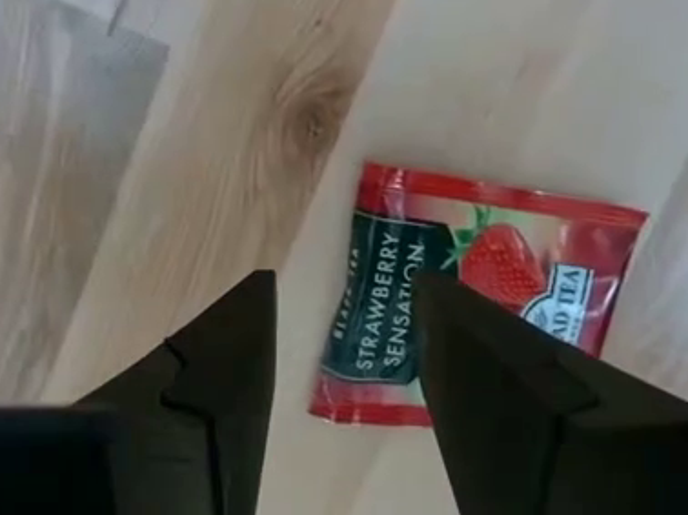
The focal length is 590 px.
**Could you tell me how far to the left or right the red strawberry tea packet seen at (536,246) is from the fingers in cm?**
5.1 to the right

